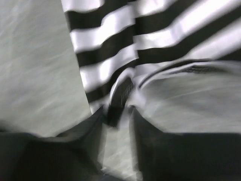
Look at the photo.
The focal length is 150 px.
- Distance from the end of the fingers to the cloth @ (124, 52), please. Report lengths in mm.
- Right now, the cloth @ (124, 52) is 67mm from the gripper tips.
